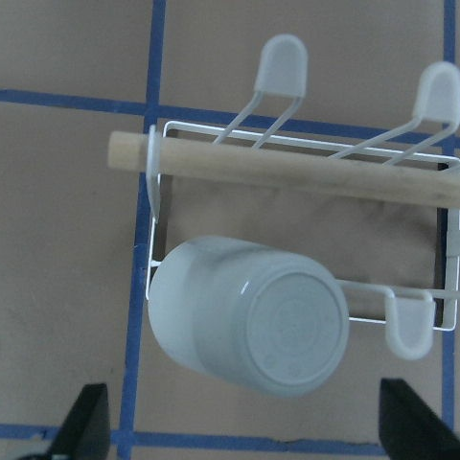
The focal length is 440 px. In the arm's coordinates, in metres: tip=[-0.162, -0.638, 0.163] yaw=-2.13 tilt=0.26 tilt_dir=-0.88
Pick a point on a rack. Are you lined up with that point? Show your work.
Rack: pixel (300, 143)
Going straight down, the gripper lands at: (236, 386)
Offset right in the picture: about 0.073 m
Offset up in the picture: about 0.148 m
Picture right, in the arm's axes = (cos(yaw), sin(yaw)) = (cos(-2.13), sin(-2.13)) = (-0.531, -0.848)
Picture up, in the arm's axes = (-sin(yaw), cos(yaw)) = (0.848, -0.531)
Move = offset right * picture right + offset up * picture up = 0.073 * (-0.531, -0.848) + 0.148 * (0.848, -0.531) = (0.087, -0.140) m
Target = tip + move = (-0.162, -0.638) + (0.087, -0.140) = (-0.075, -0.778) m
Distance to move = sqrt(0.087^2 + (-0.140)^2) = 0.165 m
Lined up (within 0.02 m)? 0.165 >= 0.02, so no
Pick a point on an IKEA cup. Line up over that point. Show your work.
IKEA cup: pixel (249, 316)
Going straight down, the gripper lands at: (236, 386)
Offset right in the picture: about 0.005 m
Offset up in the picture: about 0.027 m
Picture right, in the arm's axes = (cos(yaw), sin(yaw)) = (cos(-2.13), sin(-2.13)) = (-0.531, -0.848)
Picture up, in the arm's axes = (-sin(yaw), cos(yaw)) = (0.848, -0.531)
Move = offset right * picture right + offset up * picture up = 0.005 * (-0.531, -0.848) + 0.027 * (0.848, -0.531) = (0.020, -0.019) m
Target = tip + move = (-0.162, -0.638) + (0.020, -0.019) = (-0.142, -0.657) m
Distance to move = sqrt(0.020^2 + (-0.019)^2) = 0.028 m
Lined up already (within 0.02 m)? 0.028 >= 0.02, so no
